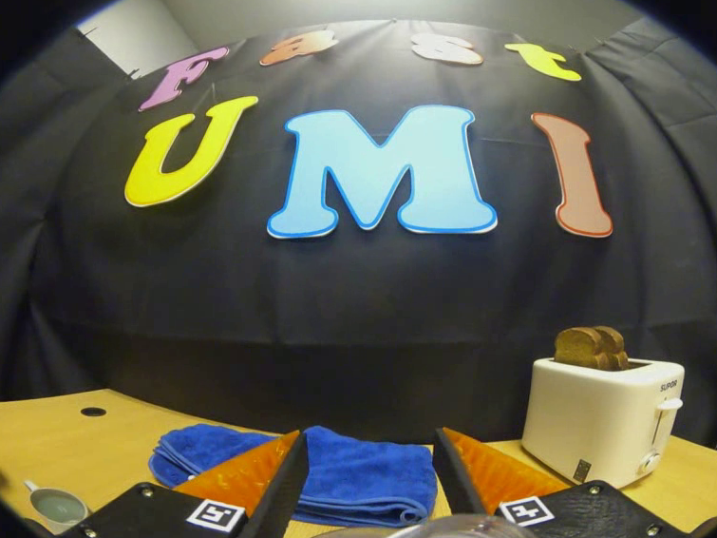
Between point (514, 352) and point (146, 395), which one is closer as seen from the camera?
point (514, 352)

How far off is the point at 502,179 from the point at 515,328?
0.276m

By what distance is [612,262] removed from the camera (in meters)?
0.402

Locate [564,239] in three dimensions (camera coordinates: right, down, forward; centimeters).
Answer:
(33.9, -6.7, 42.0)

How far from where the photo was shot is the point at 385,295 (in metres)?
0.432

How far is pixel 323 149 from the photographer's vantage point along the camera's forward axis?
1.636 feet

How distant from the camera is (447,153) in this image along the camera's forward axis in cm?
46.6

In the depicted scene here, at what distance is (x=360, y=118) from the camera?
0.514 m

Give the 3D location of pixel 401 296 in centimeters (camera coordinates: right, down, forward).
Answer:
(6.1, 4.3, 42.9)

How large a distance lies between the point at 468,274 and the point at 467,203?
4.91 inches

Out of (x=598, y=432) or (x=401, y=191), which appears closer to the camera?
(x=598, y=432)

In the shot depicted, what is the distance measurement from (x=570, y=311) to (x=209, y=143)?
0.764 m

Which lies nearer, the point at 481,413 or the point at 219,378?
the point at 481,413

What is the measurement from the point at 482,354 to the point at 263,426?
377mm

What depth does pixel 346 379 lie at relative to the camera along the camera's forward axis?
419 mm

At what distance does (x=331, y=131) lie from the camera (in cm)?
50.9

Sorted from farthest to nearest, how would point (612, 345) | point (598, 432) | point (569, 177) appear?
point (569, 177), point (612, 345), point (598, 432)

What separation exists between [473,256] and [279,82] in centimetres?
63.9

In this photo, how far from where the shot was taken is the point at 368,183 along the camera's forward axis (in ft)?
1.535

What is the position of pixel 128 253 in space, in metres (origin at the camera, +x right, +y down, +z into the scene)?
(-0.476, -0.054, 0.497)

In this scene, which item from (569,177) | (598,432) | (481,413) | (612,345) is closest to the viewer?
(598,432)

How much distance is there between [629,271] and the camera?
392 mm
